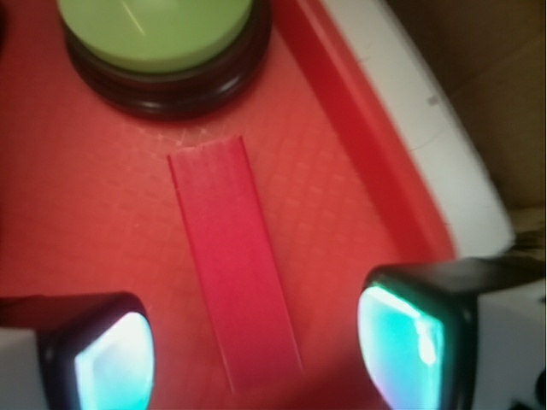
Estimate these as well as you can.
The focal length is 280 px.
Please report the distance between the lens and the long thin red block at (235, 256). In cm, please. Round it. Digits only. 10
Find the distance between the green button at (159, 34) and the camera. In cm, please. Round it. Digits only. 9
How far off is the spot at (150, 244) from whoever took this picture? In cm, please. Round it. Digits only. 12
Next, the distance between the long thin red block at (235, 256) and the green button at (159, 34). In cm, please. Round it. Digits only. 8
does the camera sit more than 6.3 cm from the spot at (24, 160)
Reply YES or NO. YES
